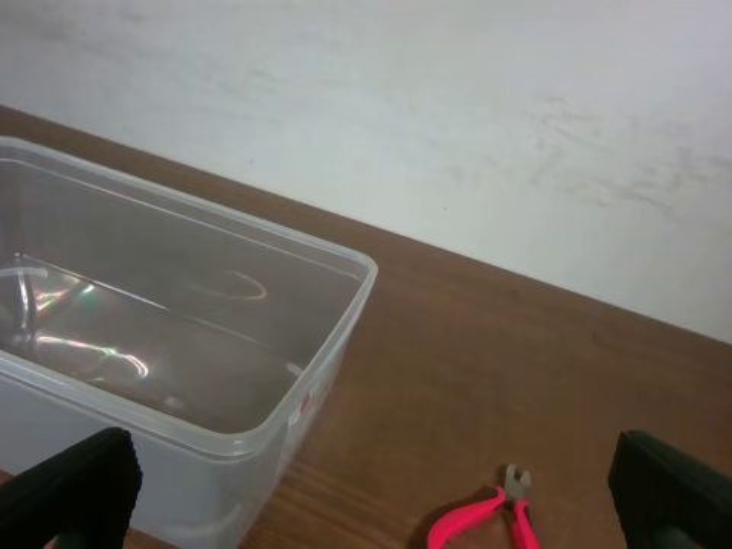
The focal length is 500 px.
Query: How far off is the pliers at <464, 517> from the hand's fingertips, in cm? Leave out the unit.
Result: 22.3
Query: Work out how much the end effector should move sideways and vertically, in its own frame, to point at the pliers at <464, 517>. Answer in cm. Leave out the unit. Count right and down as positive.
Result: (5.1, 17.5)
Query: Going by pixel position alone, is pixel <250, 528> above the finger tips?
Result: no
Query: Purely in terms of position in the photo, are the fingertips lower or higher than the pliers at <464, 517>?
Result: higher
